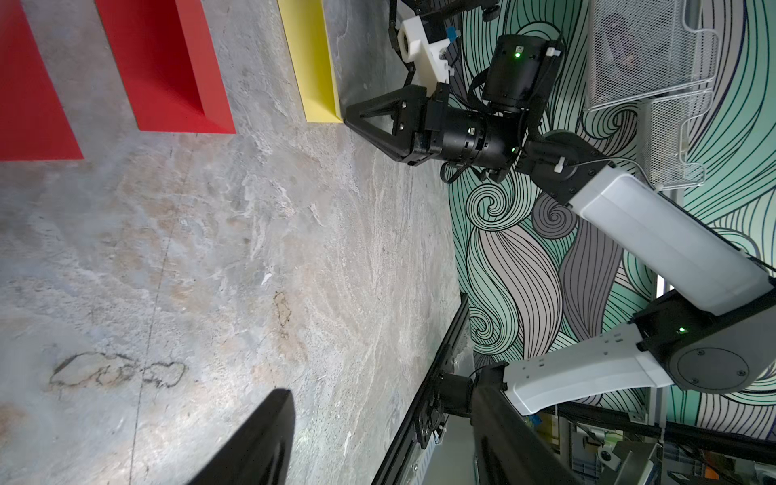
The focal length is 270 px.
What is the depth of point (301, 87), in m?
0.27
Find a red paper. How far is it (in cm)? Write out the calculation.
Location: (157, 32)
Opposite edges: (122, 78), (215, 53)
Apparent size = √((215 - 122)² + (78 - 53)²) = 96 px
Actual size ≈ 6.3 cm
Distance from the camera = focal length · actual size / apparent size = 270 · 6.3 / 96 = 17.7 cm
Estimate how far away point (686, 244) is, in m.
0.28
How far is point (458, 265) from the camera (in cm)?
78.1
